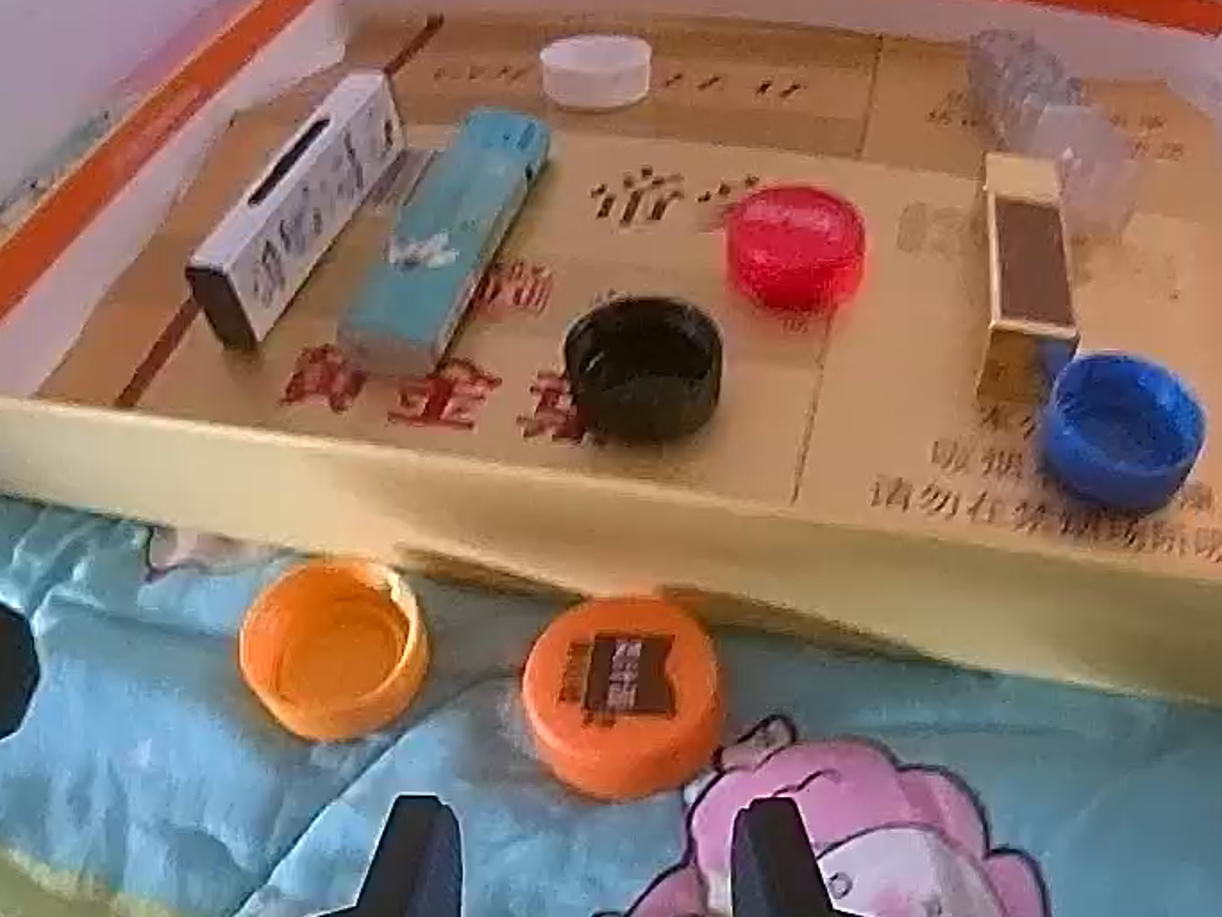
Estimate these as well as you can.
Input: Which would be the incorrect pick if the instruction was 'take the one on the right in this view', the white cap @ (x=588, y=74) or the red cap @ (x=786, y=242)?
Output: the white cap
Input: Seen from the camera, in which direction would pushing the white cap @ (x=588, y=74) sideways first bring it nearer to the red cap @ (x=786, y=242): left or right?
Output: right
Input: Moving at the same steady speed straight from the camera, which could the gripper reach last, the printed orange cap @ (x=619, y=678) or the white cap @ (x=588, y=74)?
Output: the white cap
